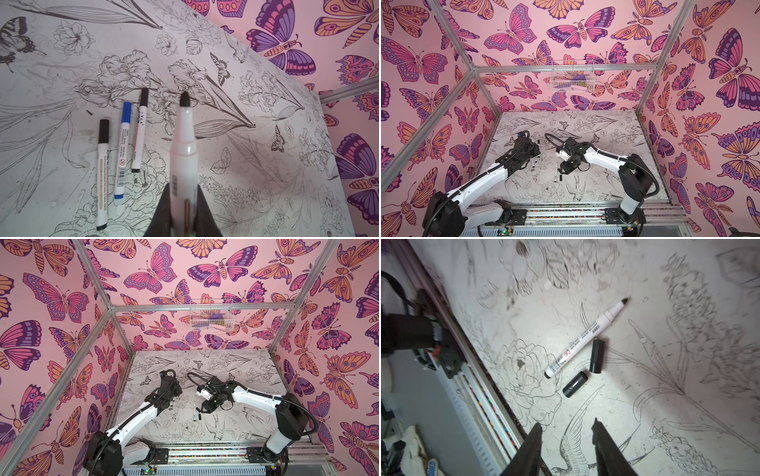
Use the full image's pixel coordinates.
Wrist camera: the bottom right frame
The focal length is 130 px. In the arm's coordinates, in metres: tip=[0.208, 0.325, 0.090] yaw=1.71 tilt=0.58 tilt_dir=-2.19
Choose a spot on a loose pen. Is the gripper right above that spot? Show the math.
Loose pen: pixel (586, 338)
Where the gripper would land: (592, 392)
Error right in the image ≈ -0.004 m
Error up in the image ≈ 0.063 m
Image right, in the arm's axes = (cos(yaw), sin(yaw)) = (cos(1.71), sin(1.71)) = (-0.139, 0.990)
Image up, in the arm's axes = (-sin(yaw), cos(yaw)) = (-0.990, -0.139)
Move = error right · image right + error up · image up = -0.004 · (-0.139, 0.990) + 0.063 · (-0.990, -0.139) = (-0.062, -0.013) m
Goal = tip + move = (0.208, 0.325) + (-0.062, -0.013) = (0.146, 0.312) m
Distance to move = √((-0.062)² + (-0.013)²) = 0.063 m
Lined up (within 0.02 m)? 0.063 ≥ 0.02, so no
